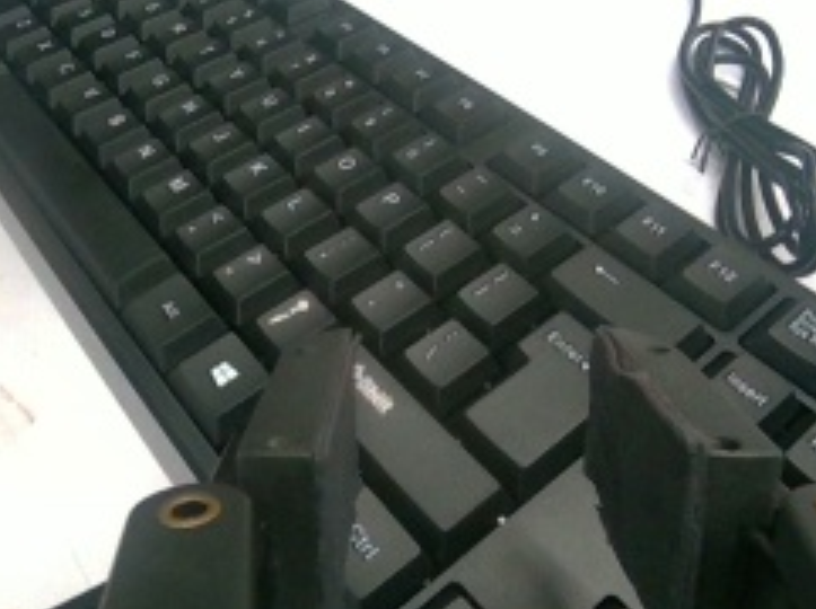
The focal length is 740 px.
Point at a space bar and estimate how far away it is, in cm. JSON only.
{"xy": [123, 258], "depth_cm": 17.7}
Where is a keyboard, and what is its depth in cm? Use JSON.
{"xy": [272, 184], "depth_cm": 18.9}
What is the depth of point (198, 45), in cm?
23.2
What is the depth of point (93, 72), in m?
0.234
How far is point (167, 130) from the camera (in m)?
0.208
